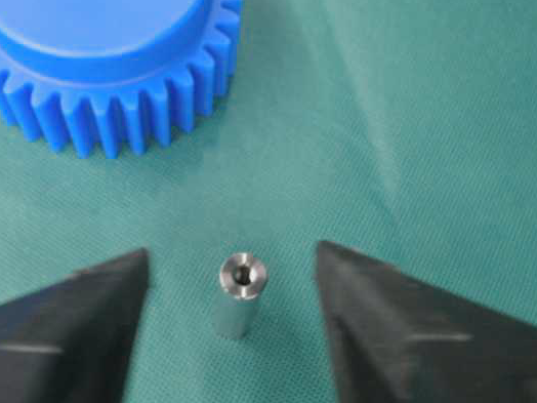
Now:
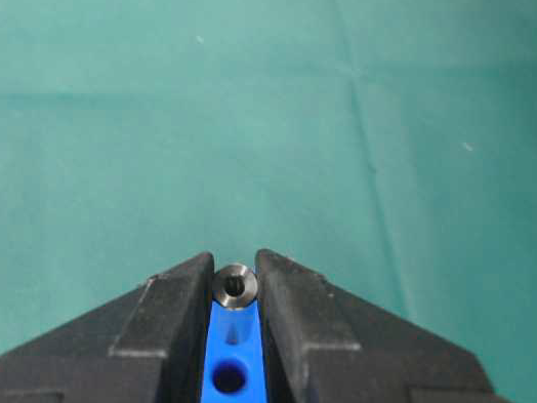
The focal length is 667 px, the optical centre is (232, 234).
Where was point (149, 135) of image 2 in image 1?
out of view
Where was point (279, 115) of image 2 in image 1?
out of view
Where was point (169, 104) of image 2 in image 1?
out of view
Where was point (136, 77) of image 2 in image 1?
out of view
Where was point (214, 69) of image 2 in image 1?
out of view
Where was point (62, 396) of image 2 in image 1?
on the gripper
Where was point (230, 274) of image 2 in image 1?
moved
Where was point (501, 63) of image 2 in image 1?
out of view
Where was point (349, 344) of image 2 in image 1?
on the gripper
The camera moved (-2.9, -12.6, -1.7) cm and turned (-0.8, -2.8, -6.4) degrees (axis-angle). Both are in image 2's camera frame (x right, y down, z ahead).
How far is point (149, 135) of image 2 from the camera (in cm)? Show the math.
Match in image 1: out of view, so can't triangulate
Depth ≈ 28.9 cm
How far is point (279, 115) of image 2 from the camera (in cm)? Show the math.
Match in image 1: out of view, so can't triangulate
Depth ≈ 29.4 cm
